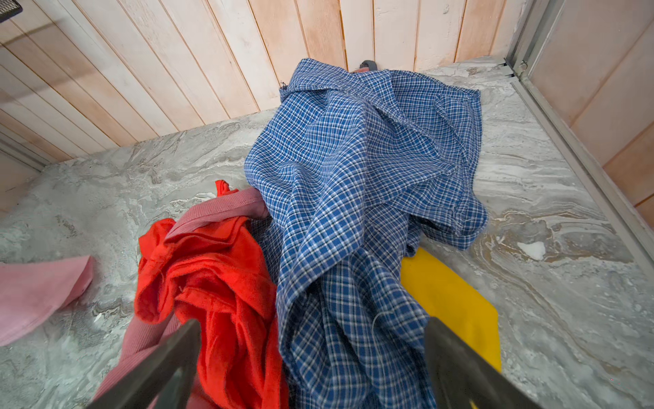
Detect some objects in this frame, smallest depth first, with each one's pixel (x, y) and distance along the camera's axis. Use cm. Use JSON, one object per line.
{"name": "blue plaid shirt", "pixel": [350, 170], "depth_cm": 16.2}
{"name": "red cloth", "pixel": [215, 274], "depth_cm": 17.0}
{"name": "yellow cloth", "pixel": [445, 296], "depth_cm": 17.9}
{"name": "light pink cloth", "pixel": [141, 338], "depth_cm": 19.4}
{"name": "pink ribbed garment", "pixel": [249, 202], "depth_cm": 25.2}

